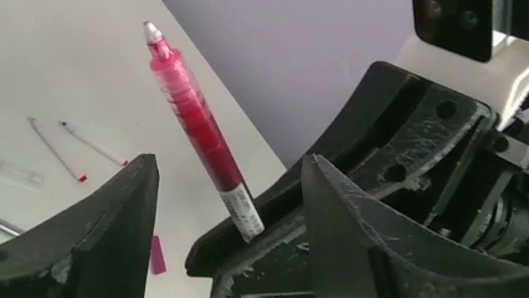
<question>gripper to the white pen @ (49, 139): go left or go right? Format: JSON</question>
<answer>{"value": "left"}</answer>
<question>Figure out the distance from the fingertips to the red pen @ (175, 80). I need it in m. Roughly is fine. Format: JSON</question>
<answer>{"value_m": 0.04}</answer>
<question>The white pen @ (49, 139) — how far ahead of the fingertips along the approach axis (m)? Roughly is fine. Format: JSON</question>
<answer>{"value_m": 0.22}</answer>
